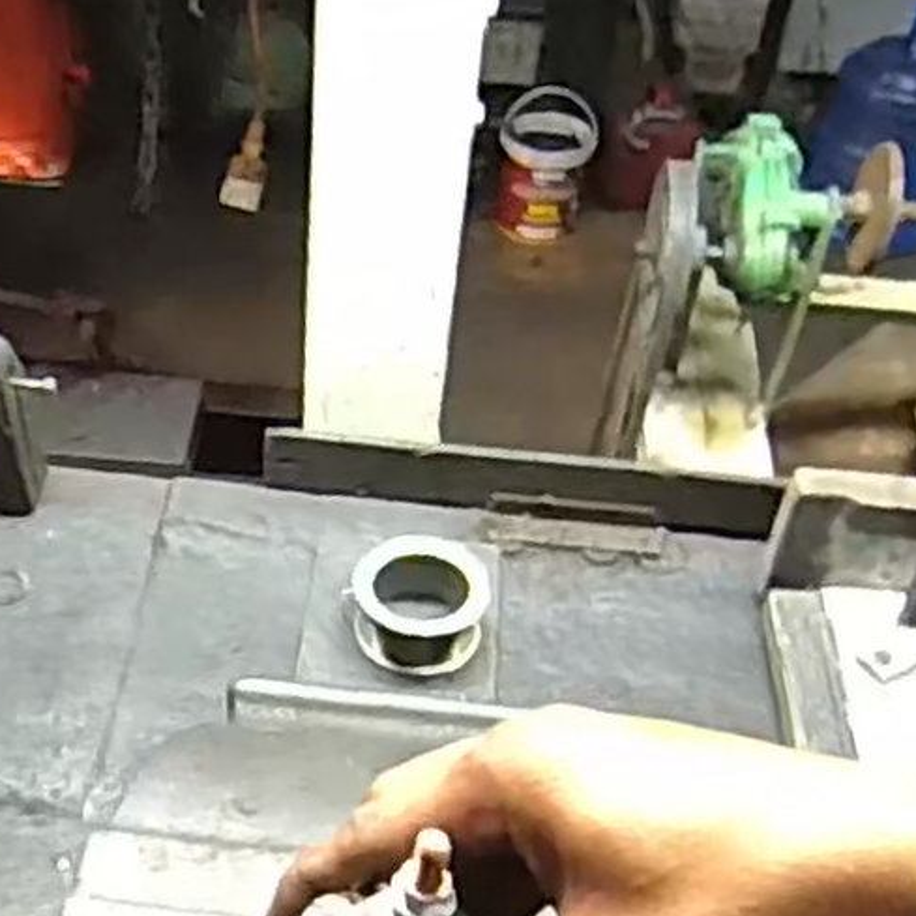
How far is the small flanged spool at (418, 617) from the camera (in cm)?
68.0
